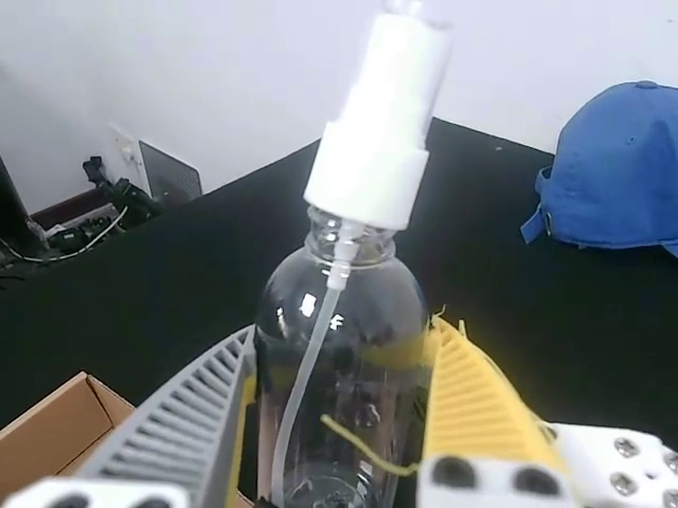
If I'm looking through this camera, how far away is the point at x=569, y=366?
approximately 341 mm
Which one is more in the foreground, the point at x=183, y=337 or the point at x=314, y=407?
the point at x=314, y=407
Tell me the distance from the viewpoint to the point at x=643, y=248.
approximately 429 mm
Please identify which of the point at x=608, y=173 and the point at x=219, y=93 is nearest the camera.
the point at x=608, y=173
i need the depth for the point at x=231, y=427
approximately 96 mm
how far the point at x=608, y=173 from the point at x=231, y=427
approximately 399 mm
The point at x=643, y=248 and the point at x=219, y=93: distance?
approximately 793 mm
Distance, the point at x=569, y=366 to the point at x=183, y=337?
approximately 285 mm
